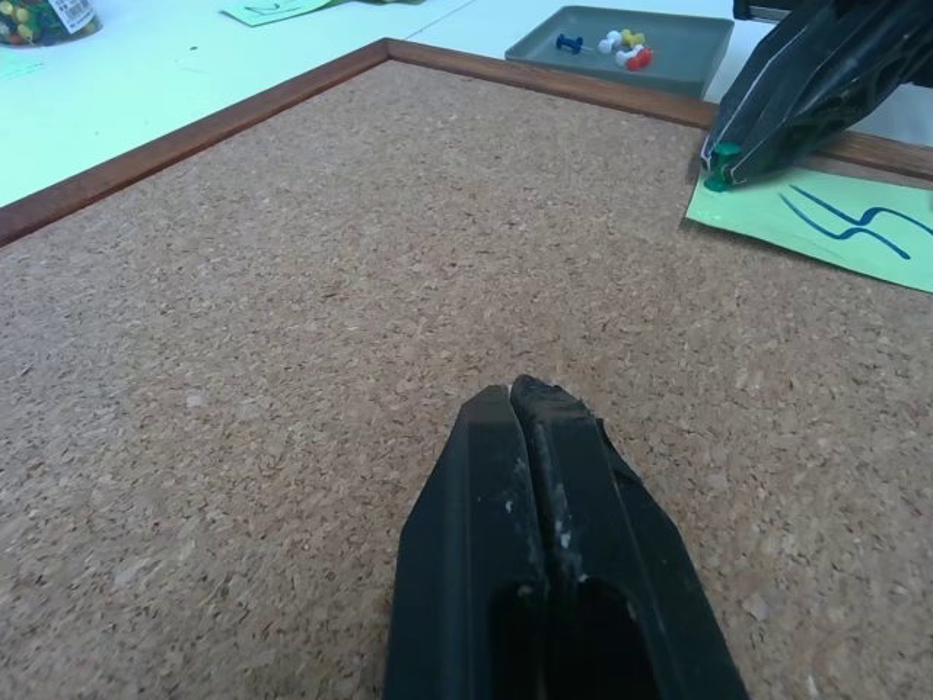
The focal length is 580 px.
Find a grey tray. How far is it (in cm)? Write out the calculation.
Location: (540, 41)
Opposite edges: (540, 24), (720, 61)
Apparent size = √((720 − 540)² + (61 − 24)²) = 184 px
True size ≈ 9.1 cm
Depth = focal length × true size / apparent size = 580 × 9.1 / 184 = 28.7 cm
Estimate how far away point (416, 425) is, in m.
0.11
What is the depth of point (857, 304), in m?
0.13
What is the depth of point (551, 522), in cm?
6.3
